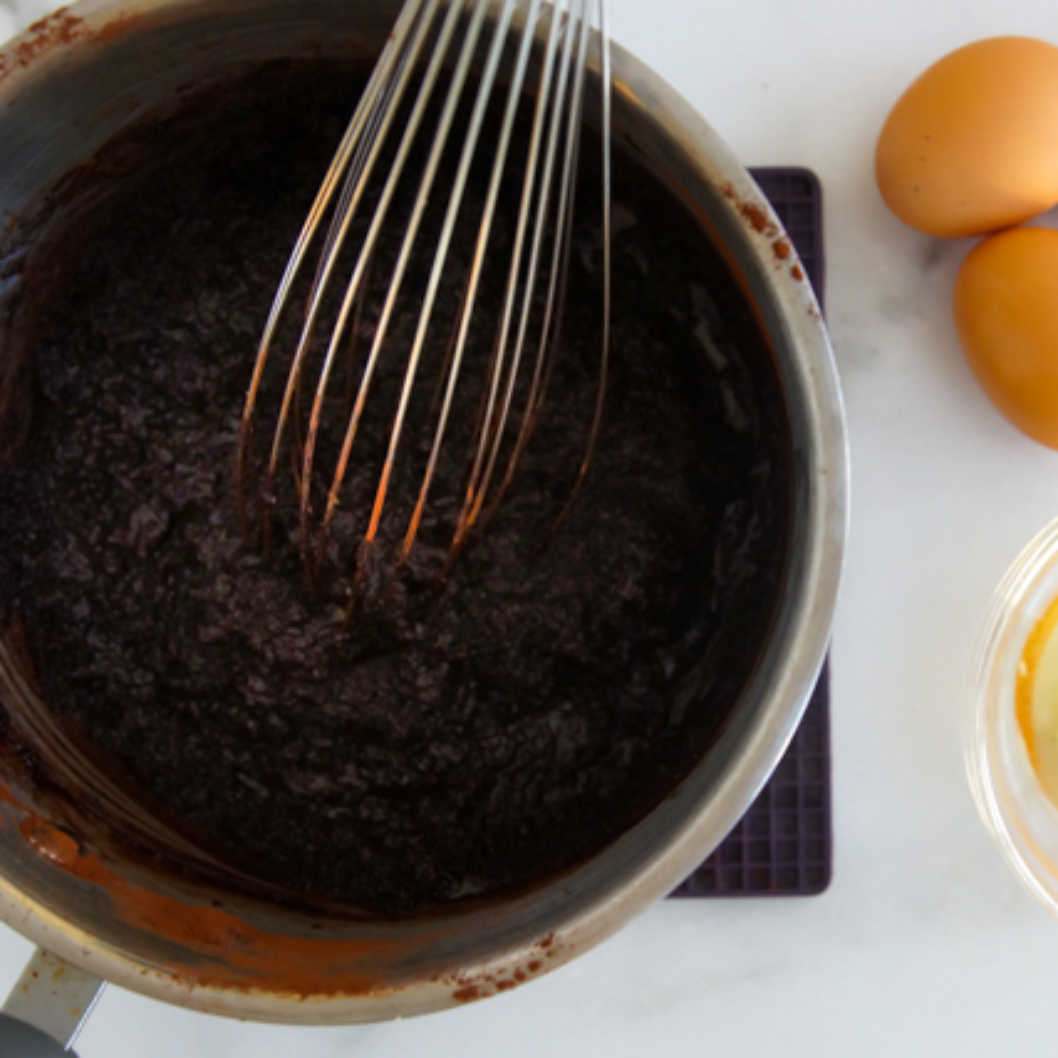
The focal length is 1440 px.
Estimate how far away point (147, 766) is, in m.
0.317
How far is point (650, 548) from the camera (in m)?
0.316
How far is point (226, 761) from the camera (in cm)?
31.7
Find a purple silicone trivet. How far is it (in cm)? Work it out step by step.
Position in the image: (804, 769)
Edges: (779, 893), (804, 169)
Size in the image = √((804 − 779)² + (893 − 169)²) = 724 px
Physical size ≈ 17.2 cm
Distance from the camera = focal length × physical size / size in the image = 1440 × 17.2 / 724 = 34.2 cm
